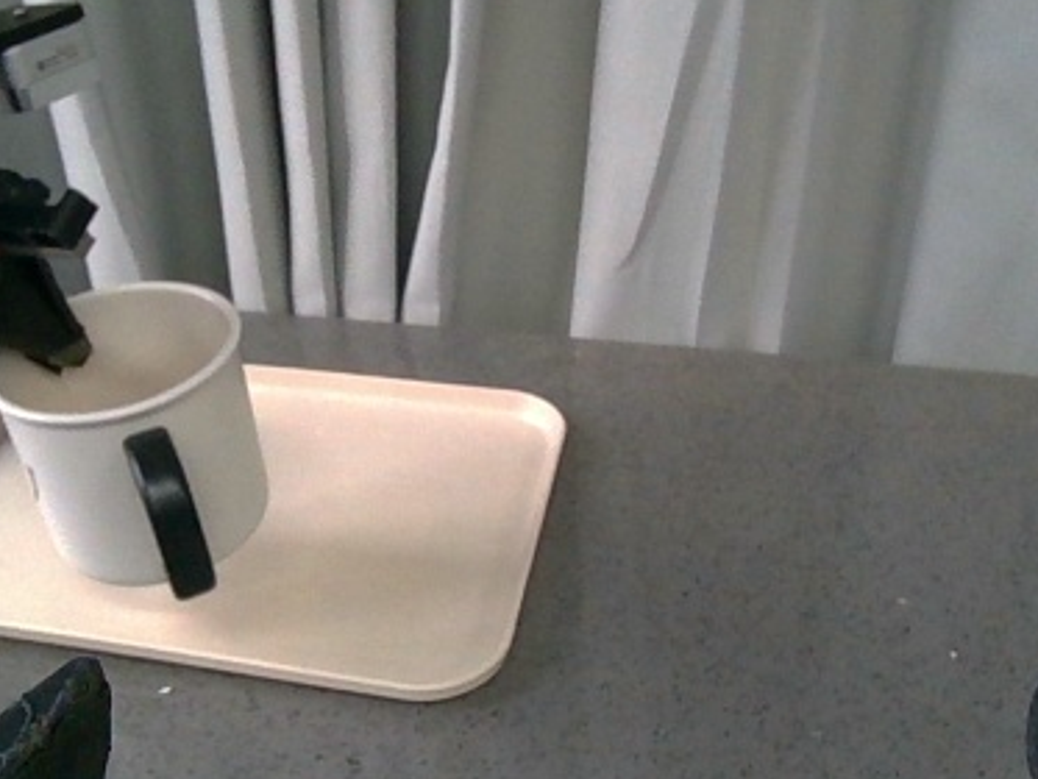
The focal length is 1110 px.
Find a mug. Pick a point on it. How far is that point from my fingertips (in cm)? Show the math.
Where the fingertips would meet: at (566, 696), depth ≈ 10.0 cm
Mug: at (134, 440), depth ≈ 39.6 cm
Forward = object depth − fingertip depth = 39.6 − 10.0 = 29.6 cm
Right of the fingertips ≈ -13.1 cm
Down from the fingertips ≈ -2.5 cm
Straight-line distance = √(forward² + right² + down²) = √(29.6² + (-13.1)² + (-2.5)²) = 32.5 cm
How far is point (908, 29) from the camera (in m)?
0.56
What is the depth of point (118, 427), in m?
0.40
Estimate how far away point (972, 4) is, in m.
0.53
